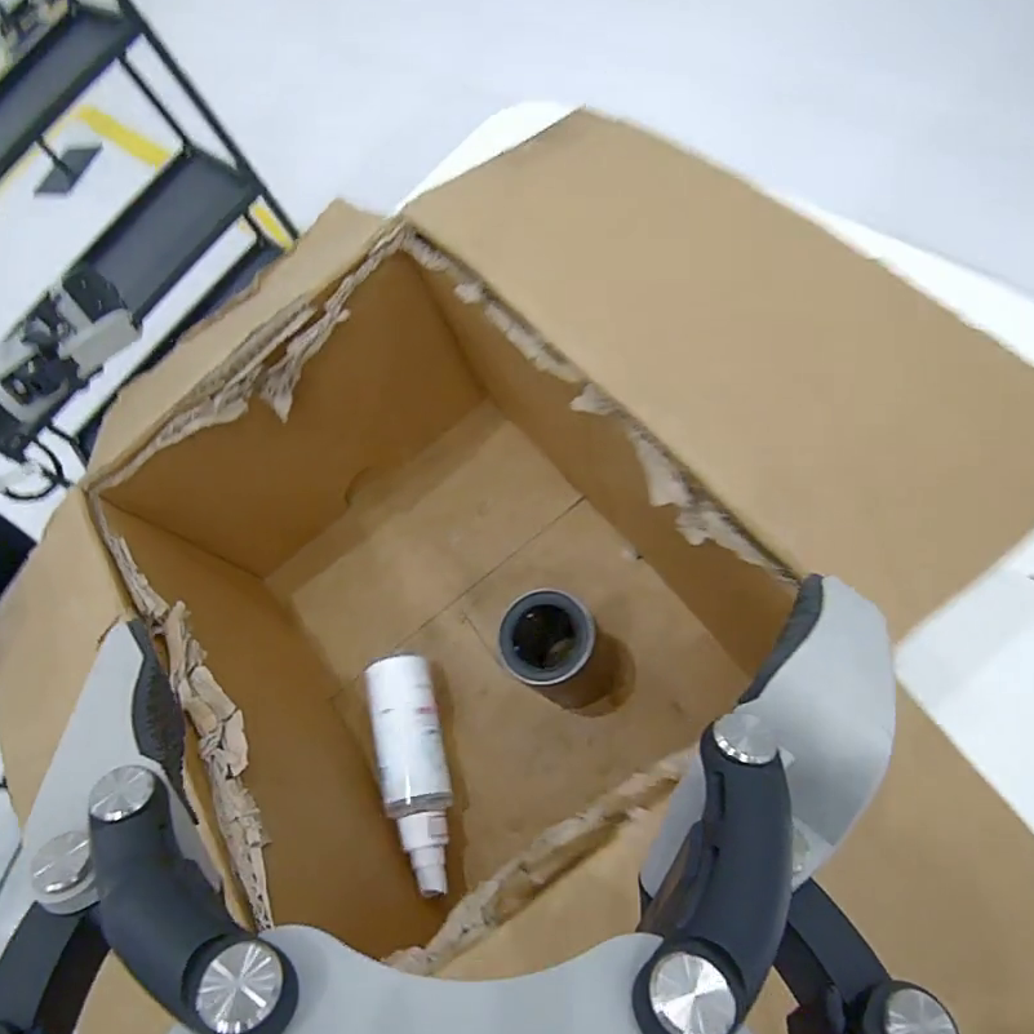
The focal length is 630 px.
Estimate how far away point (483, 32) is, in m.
1.74
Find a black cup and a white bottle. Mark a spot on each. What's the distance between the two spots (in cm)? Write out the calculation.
Black cup: at (541, 640), depth ≈ 34.1 cm
White bottle: at (404, 736), depth ≈ 36.5 cm
Offset across the image ≈ 9.7 cm
Depth offset = 36.5 - 34.1 = 2.4 cm
Distance = sqrt(offset across the image^2 + depth offset^2) = sqrt(9.7^2 + 2.4^2) = 10.0 cm
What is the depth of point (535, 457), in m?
0.43
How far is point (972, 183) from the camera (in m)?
1.07
